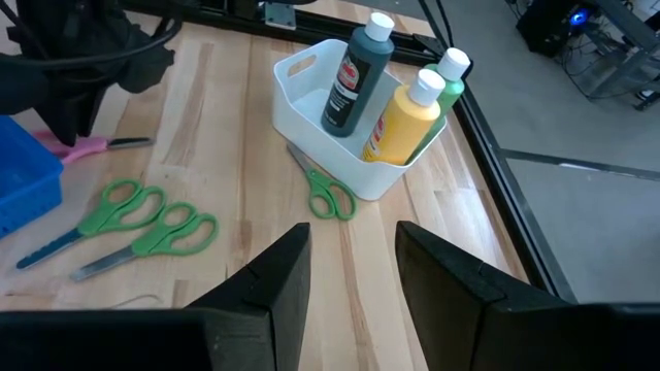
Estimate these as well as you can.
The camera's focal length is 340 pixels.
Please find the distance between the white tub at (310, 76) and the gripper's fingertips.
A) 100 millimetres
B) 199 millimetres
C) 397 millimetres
C) 397 millimetres
